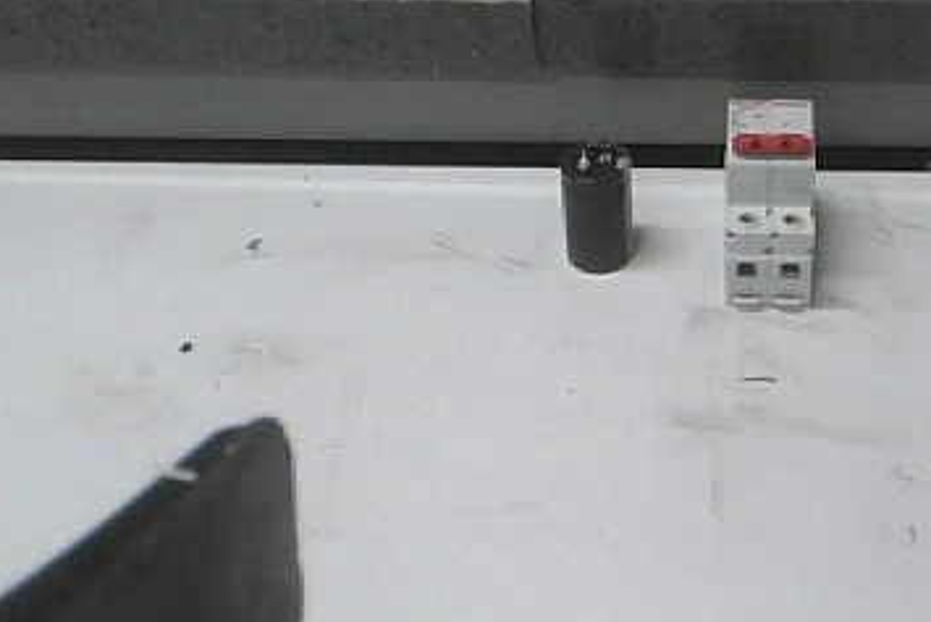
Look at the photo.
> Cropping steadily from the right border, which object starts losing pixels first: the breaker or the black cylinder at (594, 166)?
the breaker
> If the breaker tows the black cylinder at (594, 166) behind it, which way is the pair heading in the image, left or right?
right
